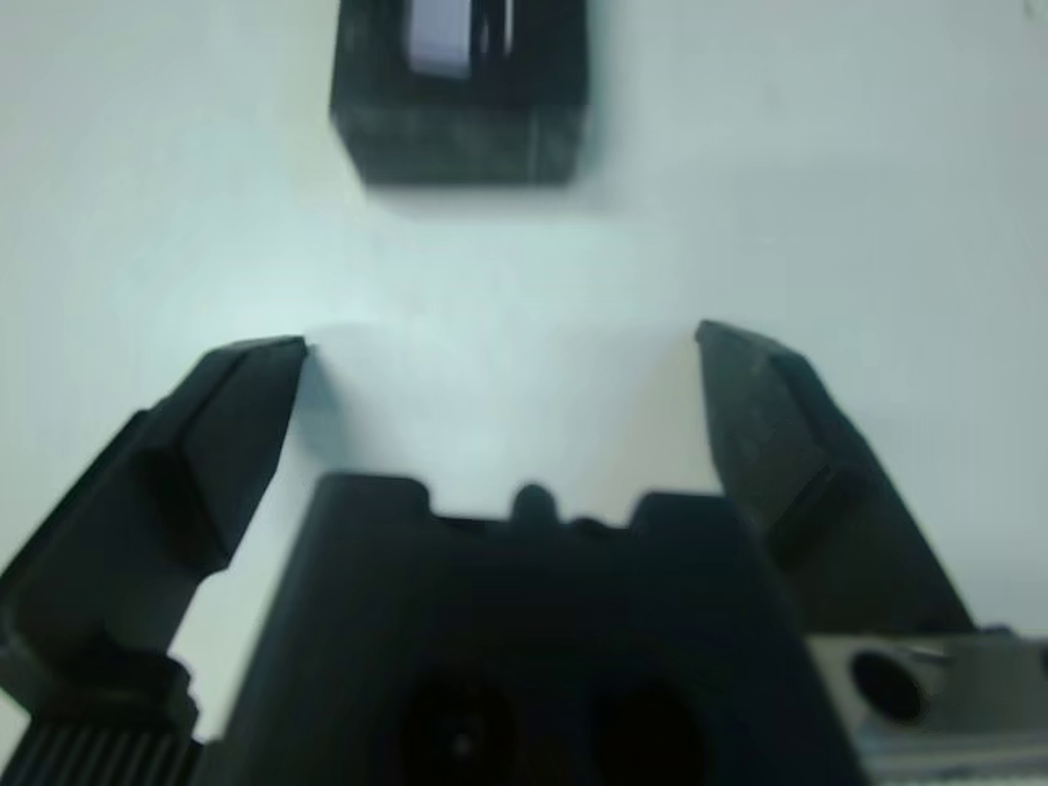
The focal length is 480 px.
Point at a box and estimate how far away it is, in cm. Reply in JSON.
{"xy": [460, 90], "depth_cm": 11.0}
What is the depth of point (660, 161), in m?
0.132
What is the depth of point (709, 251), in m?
0.129
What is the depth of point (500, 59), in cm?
11.1
